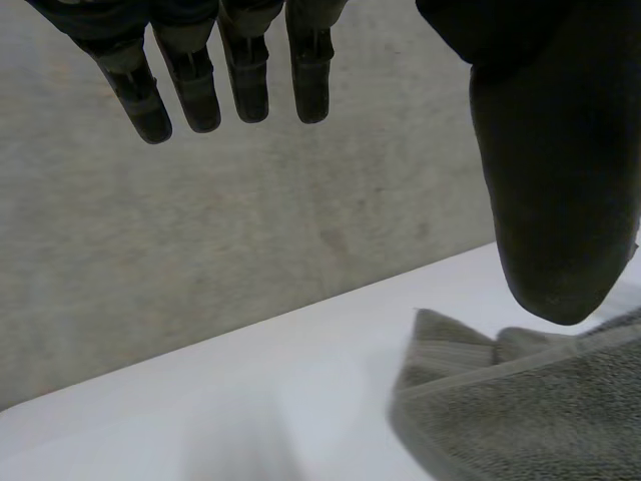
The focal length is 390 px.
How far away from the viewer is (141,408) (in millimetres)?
508

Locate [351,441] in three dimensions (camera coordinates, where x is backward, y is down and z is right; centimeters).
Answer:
(-38.5, 19.4, 2.9)

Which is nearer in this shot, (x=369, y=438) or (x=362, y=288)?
(x=369, y=438)

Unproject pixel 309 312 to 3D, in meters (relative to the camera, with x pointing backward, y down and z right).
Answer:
(-0.681, 0.118, -0.020)

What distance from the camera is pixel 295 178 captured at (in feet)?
2.187

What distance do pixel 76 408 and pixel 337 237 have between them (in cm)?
47.0

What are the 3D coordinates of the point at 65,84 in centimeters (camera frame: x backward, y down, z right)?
(-54.5, -22.3, -35.8)

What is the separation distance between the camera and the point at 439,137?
0.735 m

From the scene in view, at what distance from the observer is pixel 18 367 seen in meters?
0.586

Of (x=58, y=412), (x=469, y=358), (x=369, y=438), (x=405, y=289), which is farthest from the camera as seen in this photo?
(x=405, y=289)

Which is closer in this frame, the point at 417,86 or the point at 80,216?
the point at 80,216

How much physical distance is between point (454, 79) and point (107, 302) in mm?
711

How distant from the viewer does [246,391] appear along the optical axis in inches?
19.59

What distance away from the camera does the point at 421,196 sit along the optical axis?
0.745 metres

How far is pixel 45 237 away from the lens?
56.9 cm

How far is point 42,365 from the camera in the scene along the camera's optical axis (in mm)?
595

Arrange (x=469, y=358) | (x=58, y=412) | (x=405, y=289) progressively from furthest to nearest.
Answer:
(x=405, y=289)
(x=58, y=412)
(x=469, y=358)

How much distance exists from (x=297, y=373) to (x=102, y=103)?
0.471m

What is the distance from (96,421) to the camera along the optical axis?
0.503 metres

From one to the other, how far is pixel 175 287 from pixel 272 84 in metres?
0.362

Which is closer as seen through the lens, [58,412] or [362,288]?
[58,412]

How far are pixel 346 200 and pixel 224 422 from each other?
40.8cm

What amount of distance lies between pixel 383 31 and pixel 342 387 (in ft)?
1.895
